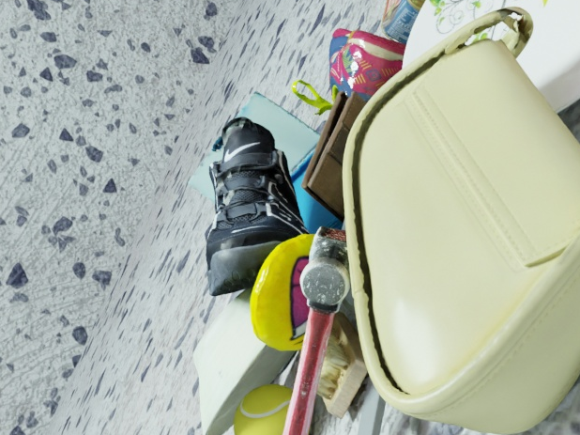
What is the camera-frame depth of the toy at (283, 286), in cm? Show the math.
Opposite edges: (291, 238), (282, 351)
Physical size across the view ≈ 8.7 cm
Size in the image = sqrt((291 - 282)^2 + (351 - 238)^2) = 113 px
Focal length ≈ 860 px
Depth = focal length * physical size / size in the image = 860 * 8.7 / 113 = 66.2 cm
